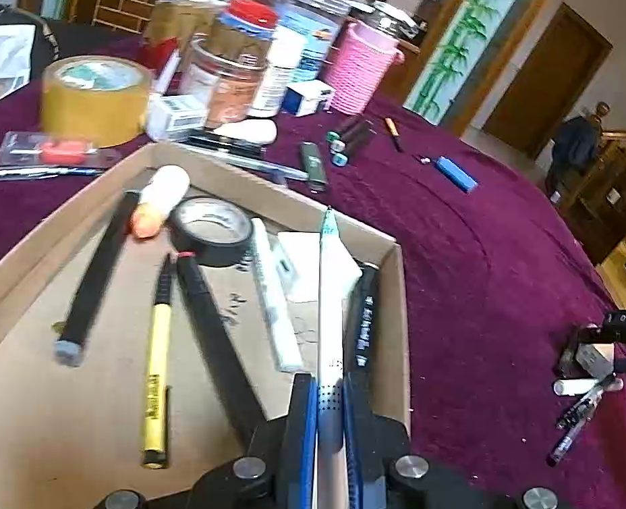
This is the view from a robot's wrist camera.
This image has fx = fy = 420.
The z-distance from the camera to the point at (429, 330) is 31.7 centimetres.
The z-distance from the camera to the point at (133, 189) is 27.4 centimetres.
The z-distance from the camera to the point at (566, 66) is 400.1 centimetres.
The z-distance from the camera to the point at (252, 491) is 6.8 centimetres.
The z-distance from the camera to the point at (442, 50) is 131.5 centimetres.
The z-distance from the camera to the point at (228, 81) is 37.0 centimetres.
